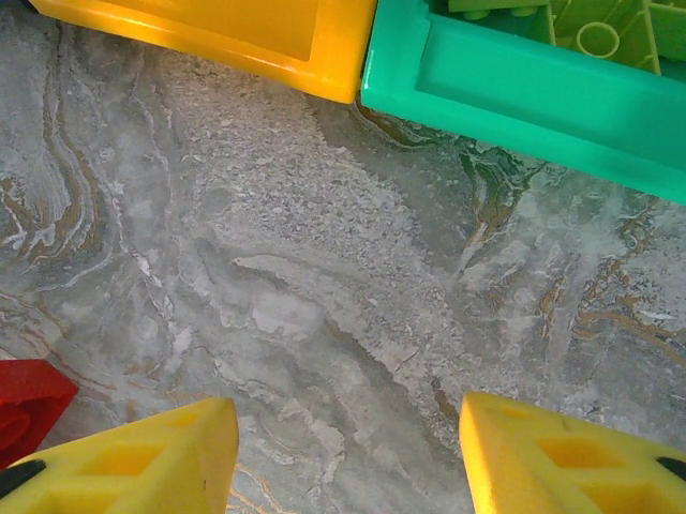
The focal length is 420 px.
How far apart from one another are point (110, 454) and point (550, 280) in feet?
0.441

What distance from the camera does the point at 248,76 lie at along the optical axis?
167 millimetres

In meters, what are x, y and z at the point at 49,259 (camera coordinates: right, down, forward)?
(-0.111, 0.001, 0.156)

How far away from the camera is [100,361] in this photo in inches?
5.78

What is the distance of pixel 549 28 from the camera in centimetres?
12.9

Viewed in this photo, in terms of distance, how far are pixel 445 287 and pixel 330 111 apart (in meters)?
0.080

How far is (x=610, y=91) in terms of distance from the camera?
110 millimetres

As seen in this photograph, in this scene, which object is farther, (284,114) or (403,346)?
(284,114)

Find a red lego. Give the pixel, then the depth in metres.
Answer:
[27,405], 0.128 metres

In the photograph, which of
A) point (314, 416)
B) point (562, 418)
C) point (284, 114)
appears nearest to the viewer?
point (562, 418)

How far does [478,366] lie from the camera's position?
0.138m

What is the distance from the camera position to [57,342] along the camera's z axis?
14.9 cm

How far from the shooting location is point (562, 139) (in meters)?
0.118

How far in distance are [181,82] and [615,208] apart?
0.564 feet

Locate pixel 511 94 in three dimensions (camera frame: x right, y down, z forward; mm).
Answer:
(47, -46, 116)

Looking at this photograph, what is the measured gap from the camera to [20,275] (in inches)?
6.12

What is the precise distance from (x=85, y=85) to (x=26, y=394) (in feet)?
0.401

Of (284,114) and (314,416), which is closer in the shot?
(314,416)
